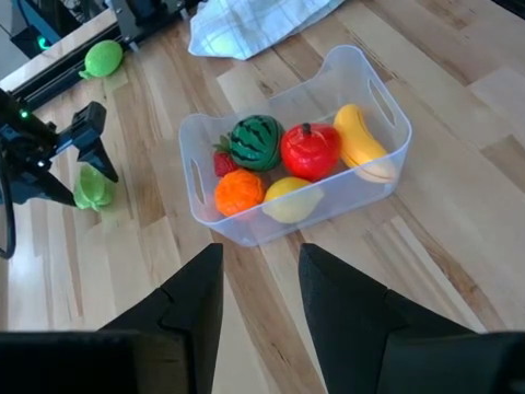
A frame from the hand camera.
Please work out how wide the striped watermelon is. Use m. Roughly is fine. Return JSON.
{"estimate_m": 0.05}
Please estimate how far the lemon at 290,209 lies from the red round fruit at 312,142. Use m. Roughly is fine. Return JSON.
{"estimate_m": 0.07}
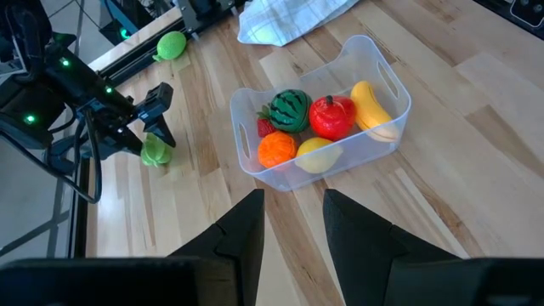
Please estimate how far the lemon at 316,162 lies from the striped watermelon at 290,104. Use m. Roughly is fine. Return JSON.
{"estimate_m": 0.09}
